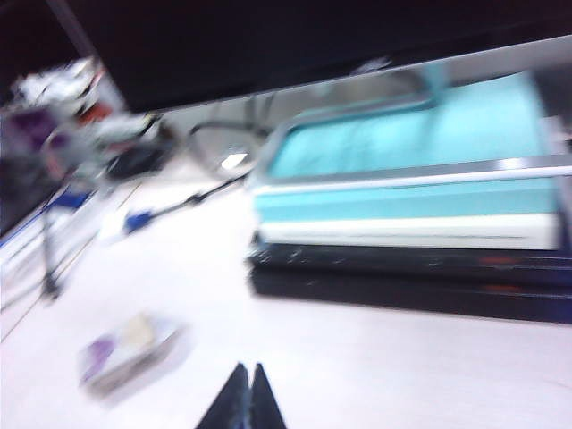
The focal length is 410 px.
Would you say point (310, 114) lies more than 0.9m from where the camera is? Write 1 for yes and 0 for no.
0
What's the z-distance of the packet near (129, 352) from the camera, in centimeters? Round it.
39cm
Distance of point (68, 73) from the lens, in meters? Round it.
0.78m
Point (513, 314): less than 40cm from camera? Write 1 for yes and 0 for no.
1
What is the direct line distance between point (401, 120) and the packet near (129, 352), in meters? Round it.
0.36m
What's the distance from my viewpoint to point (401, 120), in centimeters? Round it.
43cm
